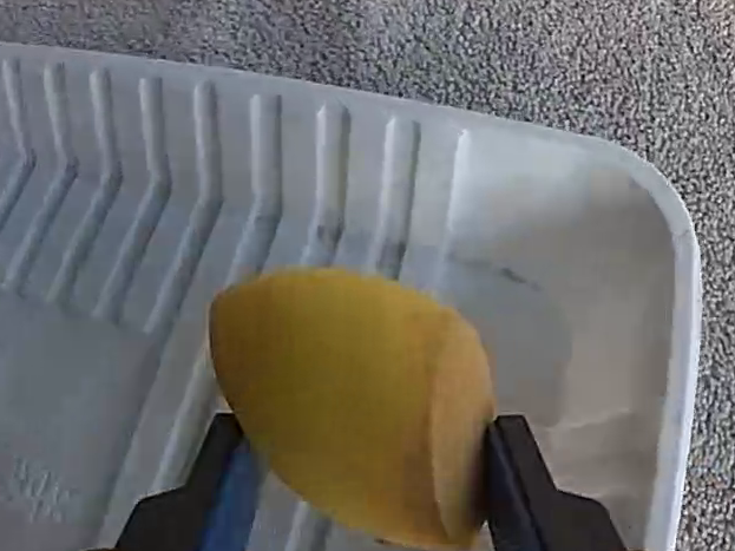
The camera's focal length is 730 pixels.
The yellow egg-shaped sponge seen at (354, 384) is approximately 41 millimeters in width.
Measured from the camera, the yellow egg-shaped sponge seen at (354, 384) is 101 millimeters away.
